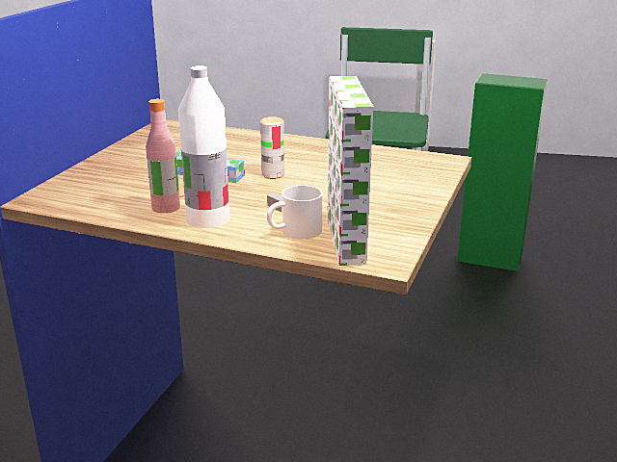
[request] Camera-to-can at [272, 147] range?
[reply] 1.69 meters
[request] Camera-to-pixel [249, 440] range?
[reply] 2.23 meters
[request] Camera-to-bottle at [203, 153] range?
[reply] 1.43 meters
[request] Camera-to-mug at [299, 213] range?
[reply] 1.43 meters
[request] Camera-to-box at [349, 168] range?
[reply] 1.28 meters
